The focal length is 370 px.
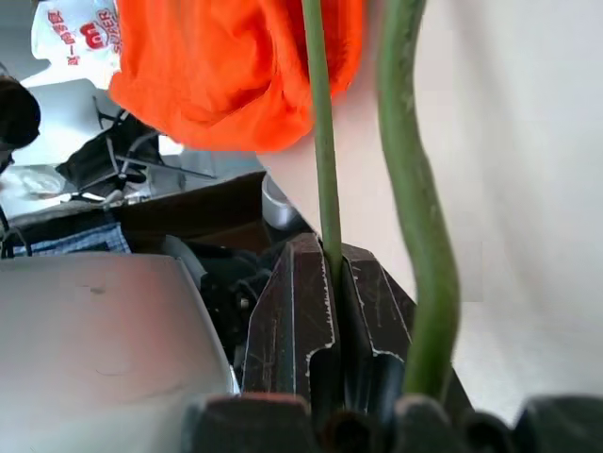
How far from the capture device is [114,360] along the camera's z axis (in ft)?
0.69

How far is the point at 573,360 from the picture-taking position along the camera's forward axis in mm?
104

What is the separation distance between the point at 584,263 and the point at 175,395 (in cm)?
20.6

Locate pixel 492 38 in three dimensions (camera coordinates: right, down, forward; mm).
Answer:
(57, -55, 107)

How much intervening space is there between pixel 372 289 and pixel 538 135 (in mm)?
74

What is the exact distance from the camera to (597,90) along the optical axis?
0.09 meters

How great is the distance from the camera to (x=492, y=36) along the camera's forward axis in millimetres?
106

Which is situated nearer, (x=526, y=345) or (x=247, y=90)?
(x=526, y=345)

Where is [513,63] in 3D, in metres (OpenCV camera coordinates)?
(0.062, -0.046, 0.103)

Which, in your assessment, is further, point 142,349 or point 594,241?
point 142,349

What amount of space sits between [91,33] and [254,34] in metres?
1.22

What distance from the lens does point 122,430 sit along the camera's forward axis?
0.635 ft

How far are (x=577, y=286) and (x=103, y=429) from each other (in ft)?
0.72

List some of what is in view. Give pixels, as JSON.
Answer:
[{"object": "thin olive wire", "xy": [323, 160]}]

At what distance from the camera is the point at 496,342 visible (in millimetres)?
123

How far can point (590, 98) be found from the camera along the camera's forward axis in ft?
0.30

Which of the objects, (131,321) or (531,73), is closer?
(531,73)

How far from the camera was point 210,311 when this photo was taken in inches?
10.81
